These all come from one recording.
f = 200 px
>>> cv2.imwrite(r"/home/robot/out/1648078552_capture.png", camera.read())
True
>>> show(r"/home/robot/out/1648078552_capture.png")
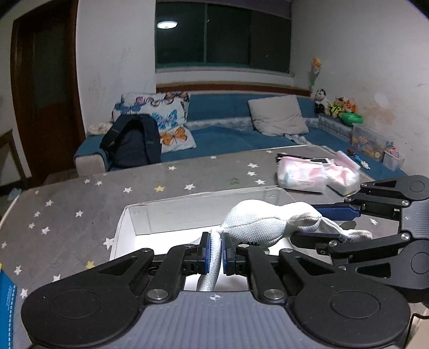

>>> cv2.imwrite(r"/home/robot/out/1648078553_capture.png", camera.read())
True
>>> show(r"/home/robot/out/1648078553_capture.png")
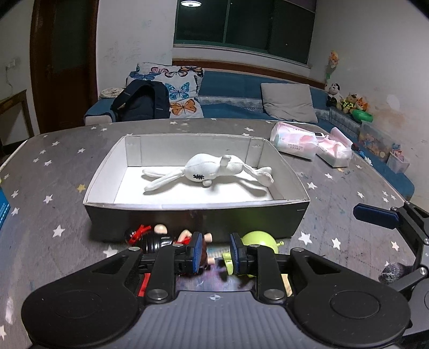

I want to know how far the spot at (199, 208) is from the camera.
0.2 m
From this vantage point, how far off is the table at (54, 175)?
0.3 m
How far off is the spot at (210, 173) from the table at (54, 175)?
0.4 m
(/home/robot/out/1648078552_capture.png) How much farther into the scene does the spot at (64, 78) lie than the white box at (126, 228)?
1.1 m
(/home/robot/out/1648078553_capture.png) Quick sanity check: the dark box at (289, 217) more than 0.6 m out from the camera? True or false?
false
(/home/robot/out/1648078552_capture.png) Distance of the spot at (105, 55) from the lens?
1.3 m
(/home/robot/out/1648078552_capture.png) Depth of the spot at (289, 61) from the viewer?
2.5 m
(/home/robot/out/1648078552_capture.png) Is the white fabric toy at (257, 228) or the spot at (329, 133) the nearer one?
the white fabric toy at (257, 228)
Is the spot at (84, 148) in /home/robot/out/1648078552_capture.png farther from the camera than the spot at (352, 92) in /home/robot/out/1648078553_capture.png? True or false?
false
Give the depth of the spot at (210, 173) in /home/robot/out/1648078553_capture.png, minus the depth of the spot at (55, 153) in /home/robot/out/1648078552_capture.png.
-1.4 m
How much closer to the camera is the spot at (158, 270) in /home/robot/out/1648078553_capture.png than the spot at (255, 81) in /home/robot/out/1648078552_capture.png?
2.3 m
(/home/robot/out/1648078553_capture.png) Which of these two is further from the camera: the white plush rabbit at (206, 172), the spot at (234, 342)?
the white plush rabbit at (206, 172)
